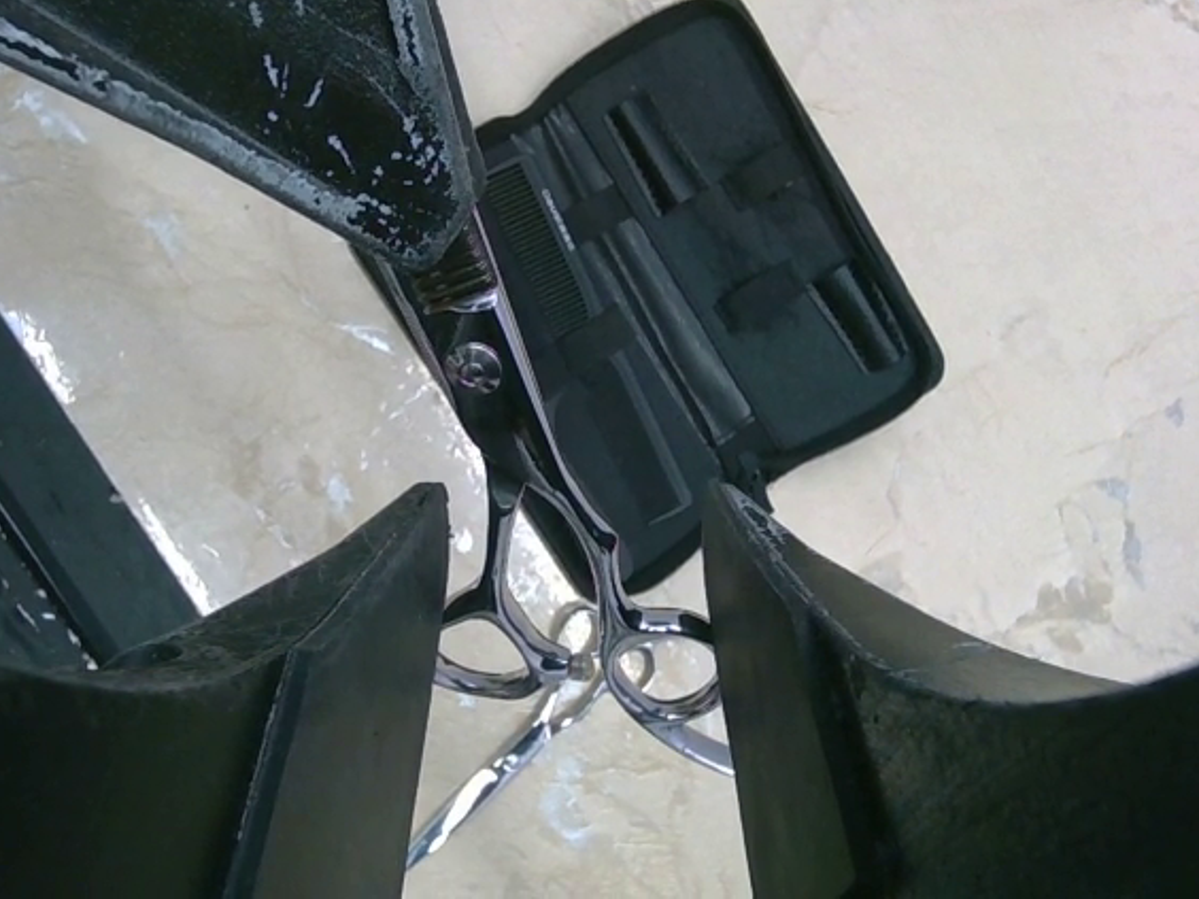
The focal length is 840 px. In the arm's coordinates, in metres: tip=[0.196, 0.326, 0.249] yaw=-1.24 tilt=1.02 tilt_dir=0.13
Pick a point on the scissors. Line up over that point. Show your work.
Scissors: at (558, 713)
Spot straight below the gripper: (574, 502)
Gap right in the image ~ 0.068 m
Gap up in the image ~ -0.098 m
Image right, in the arm's axes = (cos(yaw), sin(yaw)) = (cos(-1.24), sin(-1.24)) = (0.325, -0.946)
Image up, in the arm's axes = (-sin(yaw), cos(yaw)) = (0.946, 0.325)
Move = gap right * image right + gap up * image up = 0.068 * (0.325, -0.946) + (-0.098) * (0.946, 0.325) = (-0.071, -0.096) m
Goal = tip + move = (0.196, 0.326) + (-0.071, -0.096) = (0.125, 0.230) m
Length of the move = sqrt((-0.071)**2 + (-0.096)**2) = 0.119 m
Already lined up (within 0.02 m)? 0.119 >= 0.02, so no
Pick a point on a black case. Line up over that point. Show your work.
Black case: at (723, 326)
Spot straight below the gripper: (574, 502)
Gap right in the image ~ 0.143 m
Gap up in the image ~ 0.083 m
Image right, in the arm's axes = (cos(yaw), sin(yaw)) = (cos(-1.24), sin(-1.24)) = (0.325, -0.946)
Image up, in the arm's axes = (-sin(yaw), cos(yaw)) = (0.946, 0.325)
Move = gap right * image right + gap up * image up = 0.143 * (0.325, -0.946) + 0.083 * (0.946, 0.325) = (0.125, -0.108) m
Goal = tip + move = (0.196, 0.326) + (0.125, -0.108) = (0.321, 0.218) m
Length of the move = sqrt(0.125**2 + (-0.108)**2) = 0.165 m
Already lined up (within 0.02 m)? 0.165 >= 0.02, so no
